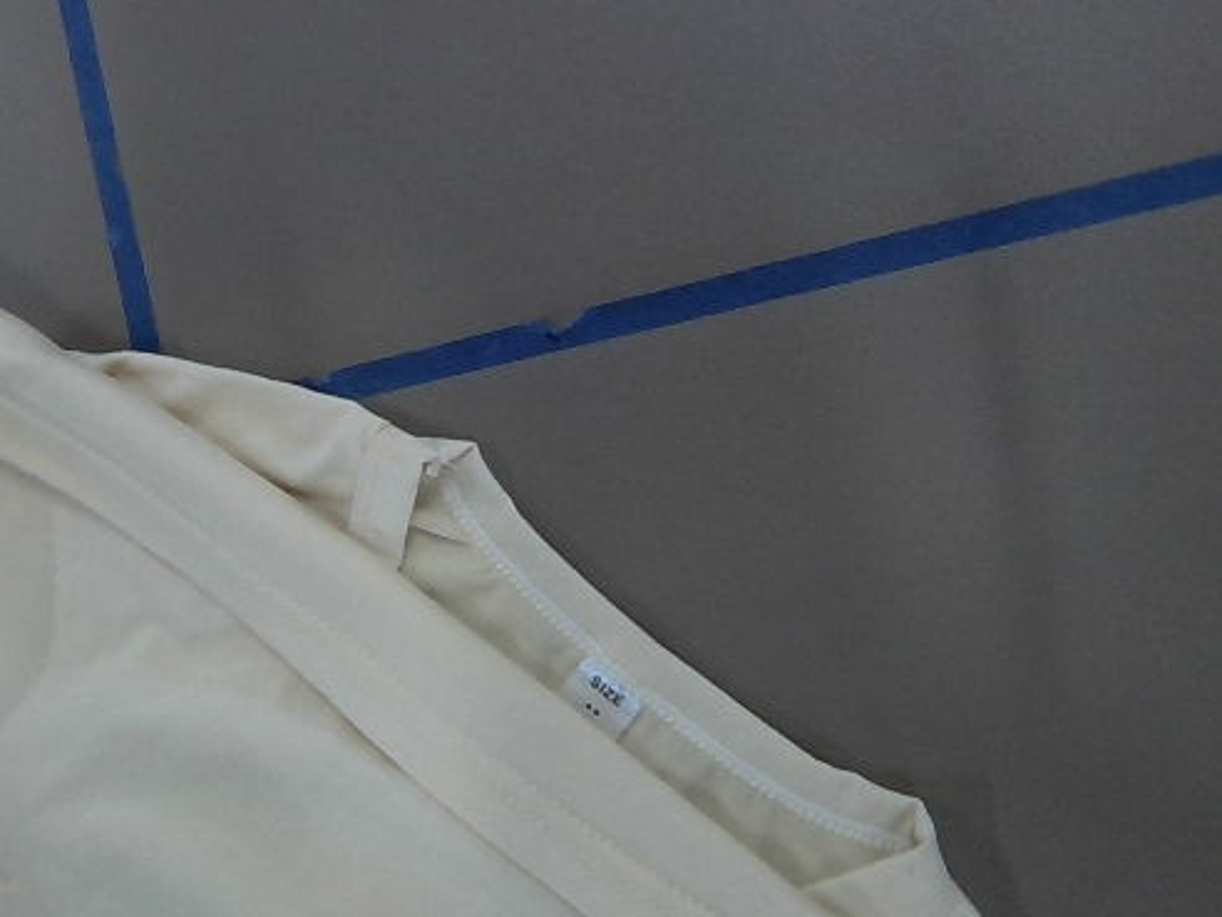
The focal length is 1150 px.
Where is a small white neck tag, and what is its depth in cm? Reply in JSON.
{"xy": [592, 689], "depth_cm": 31.6}
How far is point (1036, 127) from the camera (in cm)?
29.2
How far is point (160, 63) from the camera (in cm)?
35.4
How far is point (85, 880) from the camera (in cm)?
35.0
